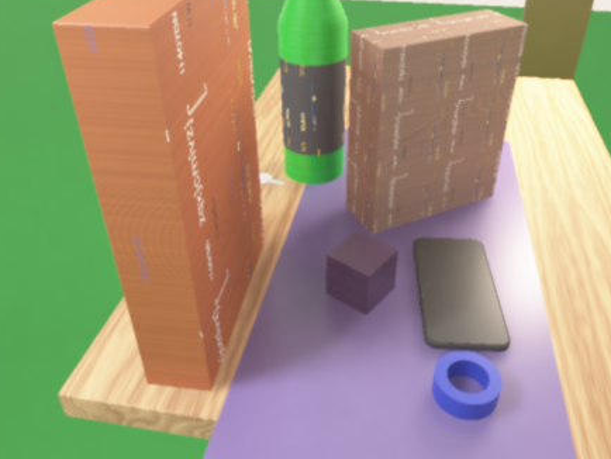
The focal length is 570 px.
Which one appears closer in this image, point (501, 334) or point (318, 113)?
point (501, 334)

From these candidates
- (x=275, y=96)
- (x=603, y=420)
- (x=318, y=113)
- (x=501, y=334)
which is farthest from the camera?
(x=275, y=96)

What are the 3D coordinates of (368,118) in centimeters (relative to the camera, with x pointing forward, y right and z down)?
(55.0, 6.1, -10.8)

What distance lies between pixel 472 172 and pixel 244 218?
0.274 meters

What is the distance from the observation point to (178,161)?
33.7cm

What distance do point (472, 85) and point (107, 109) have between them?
375mm

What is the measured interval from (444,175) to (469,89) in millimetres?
97

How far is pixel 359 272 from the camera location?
1.611 ft

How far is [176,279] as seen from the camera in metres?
0.384

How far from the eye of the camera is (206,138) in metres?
0.384

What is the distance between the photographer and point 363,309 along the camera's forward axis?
0.511 meters

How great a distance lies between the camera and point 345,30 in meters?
0.606

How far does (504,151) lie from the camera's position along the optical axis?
0.755 metres

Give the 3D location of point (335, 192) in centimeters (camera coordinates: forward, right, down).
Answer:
(67.9, 3.6, -4.5)

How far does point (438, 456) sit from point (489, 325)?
13.3 cm

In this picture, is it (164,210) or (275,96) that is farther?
(275,96)

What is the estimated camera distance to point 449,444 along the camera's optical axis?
1.339 feet
